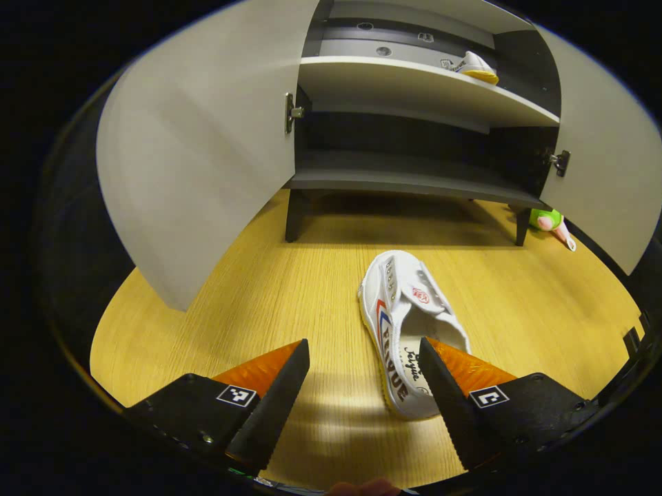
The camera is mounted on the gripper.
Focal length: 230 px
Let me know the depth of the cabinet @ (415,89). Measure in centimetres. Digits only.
27.9
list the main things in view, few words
cabinet, white shoes, gripper fingers, green and pink item
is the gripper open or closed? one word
Open
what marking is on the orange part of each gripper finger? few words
black and white square tag
